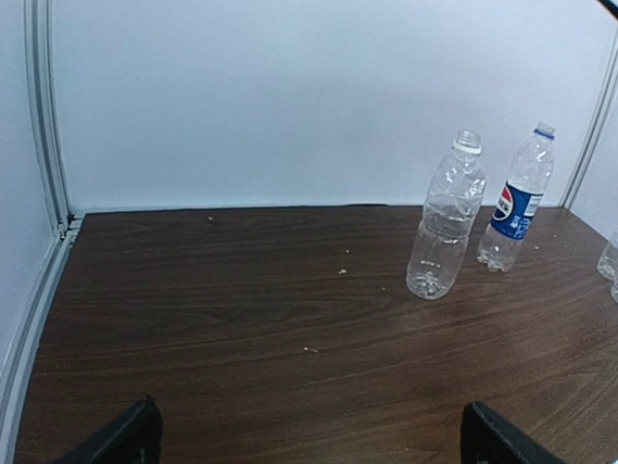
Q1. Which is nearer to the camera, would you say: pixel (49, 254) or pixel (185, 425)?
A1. I'd say pixel (185, 425).

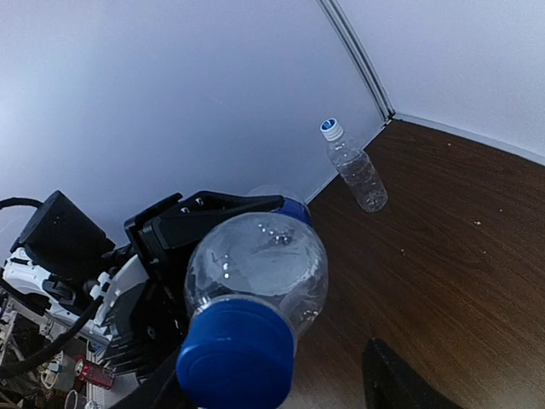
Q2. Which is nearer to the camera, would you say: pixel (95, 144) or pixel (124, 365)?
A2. I'd say pixel (124, 365).

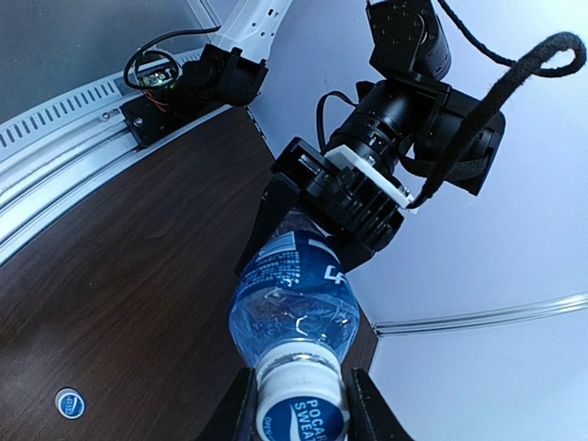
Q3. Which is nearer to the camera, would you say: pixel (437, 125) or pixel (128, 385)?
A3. I'd say pixel (437, 125).

